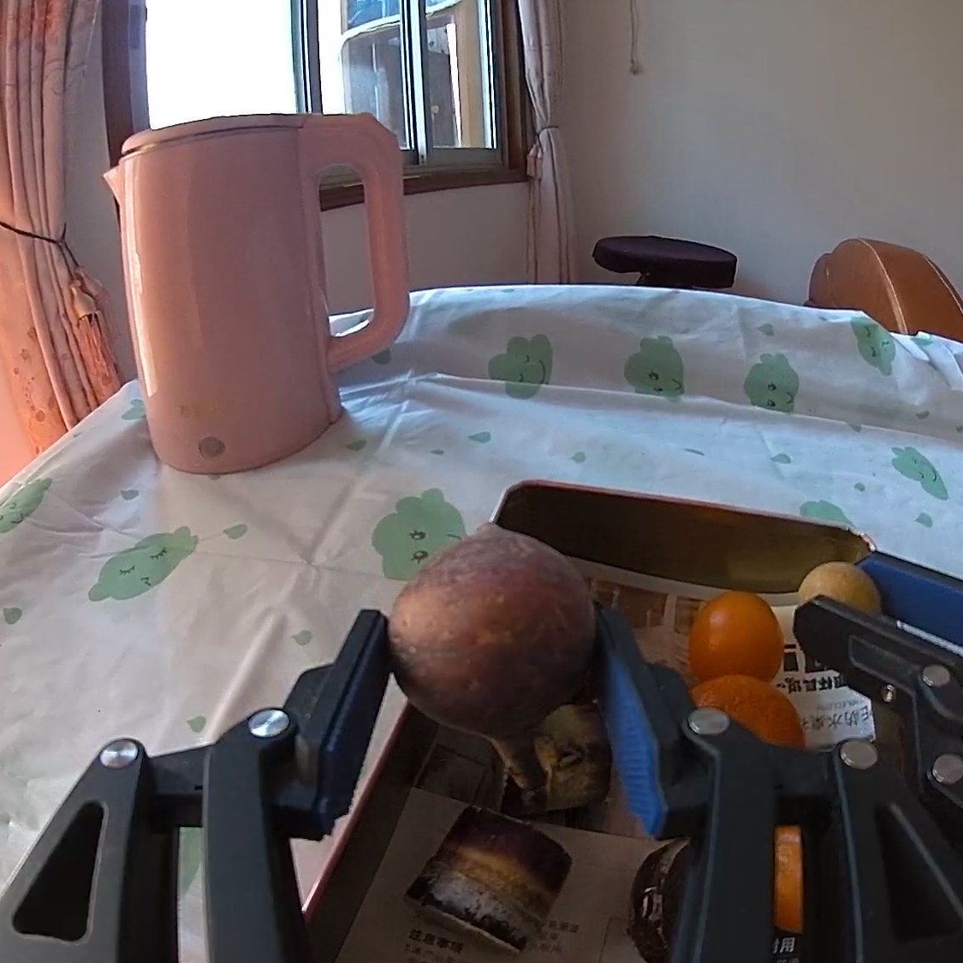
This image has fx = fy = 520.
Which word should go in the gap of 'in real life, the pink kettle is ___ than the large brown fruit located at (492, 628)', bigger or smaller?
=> Bigger.
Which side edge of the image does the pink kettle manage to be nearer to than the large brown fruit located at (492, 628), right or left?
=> Left.
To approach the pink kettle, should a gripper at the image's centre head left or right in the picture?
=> Left.
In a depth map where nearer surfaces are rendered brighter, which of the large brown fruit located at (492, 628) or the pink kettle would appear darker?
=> The pink kettle.
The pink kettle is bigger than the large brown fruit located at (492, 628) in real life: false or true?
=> True.
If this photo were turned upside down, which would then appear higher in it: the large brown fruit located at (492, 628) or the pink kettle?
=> The large brown fruit.
